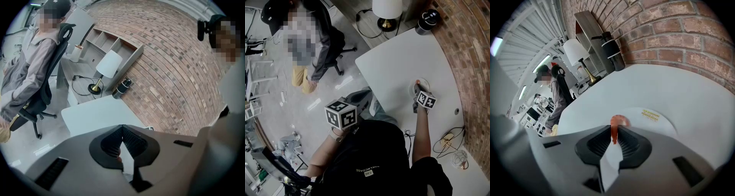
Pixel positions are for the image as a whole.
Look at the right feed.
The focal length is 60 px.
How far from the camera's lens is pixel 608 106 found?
0.182 meters

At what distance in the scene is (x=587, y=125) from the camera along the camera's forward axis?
0.164 metres

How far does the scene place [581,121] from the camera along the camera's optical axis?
0.614 feet

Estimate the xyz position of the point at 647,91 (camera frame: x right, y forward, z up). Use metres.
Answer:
(0.100, 0.156, 0.019)

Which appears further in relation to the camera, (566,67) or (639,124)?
(566,67)

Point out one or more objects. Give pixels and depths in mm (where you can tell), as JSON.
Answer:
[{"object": "white plate", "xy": [658, 121], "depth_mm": 80}, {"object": "orange shrimp", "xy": [615, 125]}]

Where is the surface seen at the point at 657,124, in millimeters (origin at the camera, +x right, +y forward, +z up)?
(74, 79, -45)

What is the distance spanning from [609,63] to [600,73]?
0.703 ft

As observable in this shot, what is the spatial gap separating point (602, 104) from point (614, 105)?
50 millimetres

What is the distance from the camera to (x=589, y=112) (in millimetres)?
205

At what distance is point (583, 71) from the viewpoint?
2.838ft

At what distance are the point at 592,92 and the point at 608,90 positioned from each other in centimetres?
10.7

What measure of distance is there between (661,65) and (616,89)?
0.252 m

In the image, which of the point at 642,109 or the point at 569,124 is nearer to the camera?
the point at 642,109

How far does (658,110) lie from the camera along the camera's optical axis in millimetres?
105

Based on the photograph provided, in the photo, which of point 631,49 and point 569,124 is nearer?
point 569,124

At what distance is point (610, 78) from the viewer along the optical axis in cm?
33.7

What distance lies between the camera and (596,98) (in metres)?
0.250
